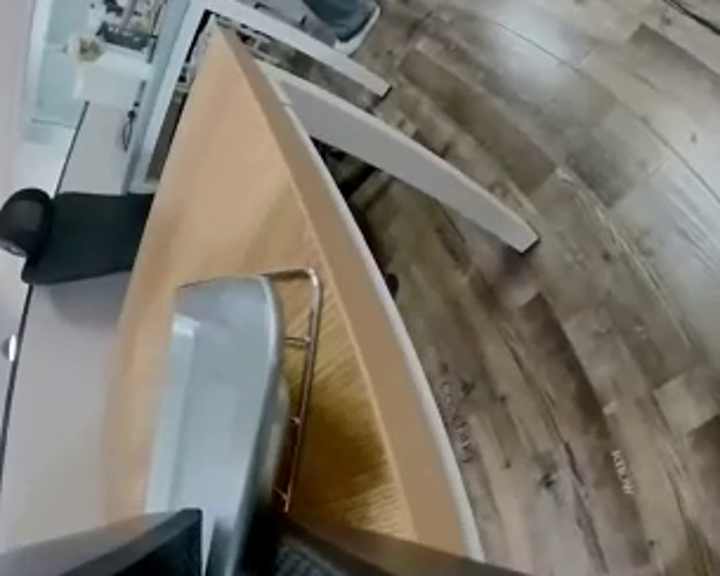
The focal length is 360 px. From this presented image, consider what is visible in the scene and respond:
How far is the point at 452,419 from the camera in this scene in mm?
889

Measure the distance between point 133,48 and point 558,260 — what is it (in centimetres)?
151.2

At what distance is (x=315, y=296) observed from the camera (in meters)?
0.146

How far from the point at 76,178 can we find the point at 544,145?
1.494 m

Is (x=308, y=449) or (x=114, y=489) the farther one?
(x=114, y=489)

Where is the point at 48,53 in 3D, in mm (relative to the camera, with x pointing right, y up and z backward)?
(-3918, 3563, -3330)

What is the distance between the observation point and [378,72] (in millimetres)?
1322

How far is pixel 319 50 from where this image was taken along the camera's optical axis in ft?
3.574

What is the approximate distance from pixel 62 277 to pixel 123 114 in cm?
123.5

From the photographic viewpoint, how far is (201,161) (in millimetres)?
304

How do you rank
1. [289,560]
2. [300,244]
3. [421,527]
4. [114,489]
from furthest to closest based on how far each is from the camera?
[114,489] > [300,244] > [421,527] > [289,560]

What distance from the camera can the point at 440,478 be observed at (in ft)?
0.347

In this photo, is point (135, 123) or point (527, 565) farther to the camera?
point (135, 123)

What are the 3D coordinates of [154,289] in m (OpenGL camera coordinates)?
(-0.241, 0.004, -0.378)

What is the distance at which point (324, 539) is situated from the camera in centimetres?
7.9

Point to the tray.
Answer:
(220, 383)

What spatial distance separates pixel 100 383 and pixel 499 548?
3.409 ft

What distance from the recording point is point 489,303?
894 millimetres
